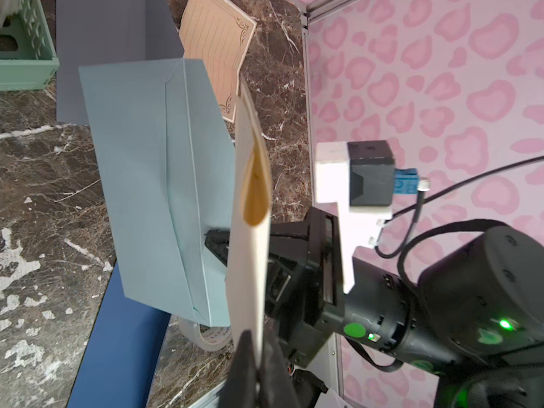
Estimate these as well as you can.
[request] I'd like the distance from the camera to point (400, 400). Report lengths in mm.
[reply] 764
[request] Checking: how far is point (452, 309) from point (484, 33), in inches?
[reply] 22.5
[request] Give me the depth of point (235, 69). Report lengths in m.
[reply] 0.524
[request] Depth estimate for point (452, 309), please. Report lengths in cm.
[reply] 18.8
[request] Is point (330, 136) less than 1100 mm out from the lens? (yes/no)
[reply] Yes.
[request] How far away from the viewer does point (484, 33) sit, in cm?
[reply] 53.1
